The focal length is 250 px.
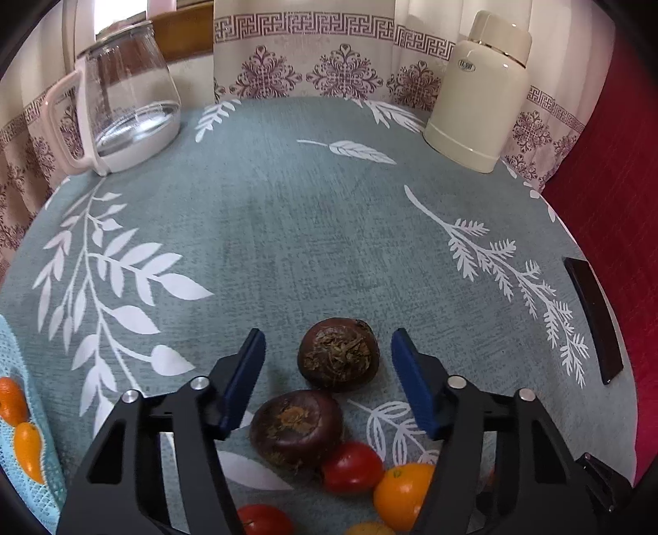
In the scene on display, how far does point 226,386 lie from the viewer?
7.4 cm

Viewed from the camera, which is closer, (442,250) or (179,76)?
(442,250)

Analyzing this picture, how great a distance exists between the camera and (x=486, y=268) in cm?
18.4

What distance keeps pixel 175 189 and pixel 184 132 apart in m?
0.150

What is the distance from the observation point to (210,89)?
363mm

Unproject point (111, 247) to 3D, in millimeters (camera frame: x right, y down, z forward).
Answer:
(-182, -19, 156)

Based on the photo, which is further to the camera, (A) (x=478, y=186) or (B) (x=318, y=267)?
(A) (x=478, y=186)

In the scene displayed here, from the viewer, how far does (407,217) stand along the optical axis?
0.677ft

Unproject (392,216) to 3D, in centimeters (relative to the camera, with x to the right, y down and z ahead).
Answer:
(5.6, -4.5, 20.5)

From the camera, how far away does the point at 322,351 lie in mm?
118

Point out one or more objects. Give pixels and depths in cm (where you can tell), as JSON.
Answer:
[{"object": "white handle", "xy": [84, 117]}, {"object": "pale blue lattice basket", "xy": [8, 342]}, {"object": "cream thermos flask", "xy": [478, 95], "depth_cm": 22.1}, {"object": "black phone", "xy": [592, 312]}]

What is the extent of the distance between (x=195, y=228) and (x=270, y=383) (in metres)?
0.129

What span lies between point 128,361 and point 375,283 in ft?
0.559

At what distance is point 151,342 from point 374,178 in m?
0.230

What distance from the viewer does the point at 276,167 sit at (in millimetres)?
229

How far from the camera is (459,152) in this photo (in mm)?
289

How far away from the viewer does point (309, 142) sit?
0.265m

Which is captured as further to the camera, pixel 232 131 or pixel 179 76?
pixel 179 76
